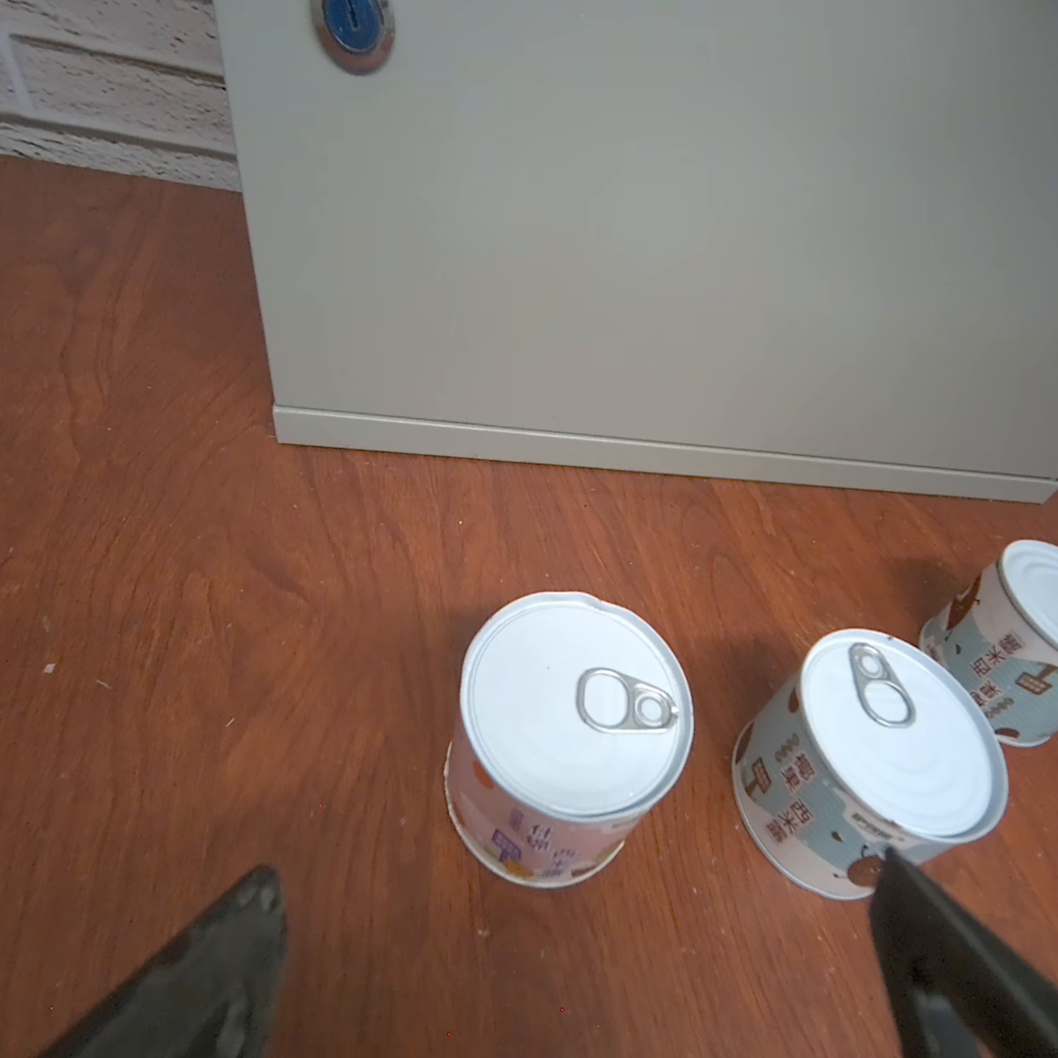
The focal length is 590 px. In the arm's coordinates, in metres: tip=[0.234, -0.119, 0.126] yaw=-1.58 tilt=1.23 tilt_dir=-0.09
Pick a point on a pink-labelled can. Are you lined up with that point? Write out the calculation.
Pink-labelled can: pixel (570, 733)
Spot straight below the gripper: (482, 1020)
Gap right in the image ~ 0.013 m
Gap up in the image ~ 0.059 m
Image right, in the arm's axes = (cos(yaw), sin(yaw)) = (cos(-1.58), sin(-1.58)) = (-0.009, -1.000)
Image up, in the arm's axes = (-sin(yaw), cos(yaw)) = (1.000, -0.009)
Move = gap right * image right + gap up * image up = 0.013 * (-0.009, -1.000) + 0.059 * (1.000, -0.009) = (0.059, -0.014) m
Target = tip + move = (0.234, -0.119) + (0.059, -0.014) = (0.293, -0.133) m
Length of the move = sqrt(0.059**2 + (-0.014)**2) = 0.061 m
Lined up (within 0.02 m)? 0.061 >= 0.02, so no
